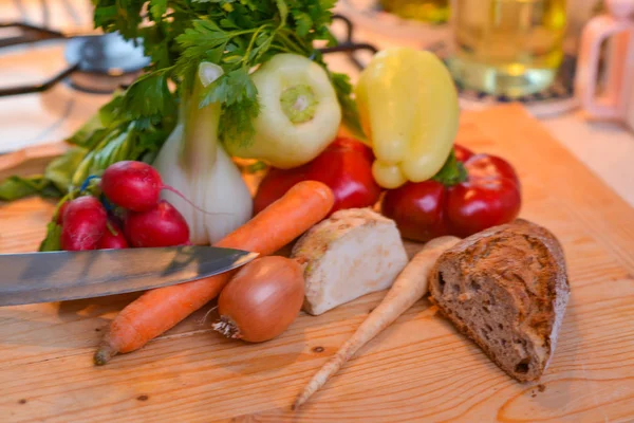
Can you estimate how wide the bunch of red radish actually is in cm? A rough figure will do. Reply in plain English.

I'd say 8 cm.

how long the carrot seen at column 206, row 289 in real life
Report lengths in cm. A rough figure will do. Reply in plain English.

close to 19 cm

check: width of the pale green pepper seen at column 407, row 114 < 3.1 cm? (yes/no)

No

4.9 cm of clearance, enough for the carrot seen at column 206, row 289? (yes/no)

Yes

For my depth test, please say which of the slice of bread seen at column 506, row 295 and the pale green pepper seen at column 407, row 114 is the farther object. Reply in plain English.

I'd go with the pale green pepper.

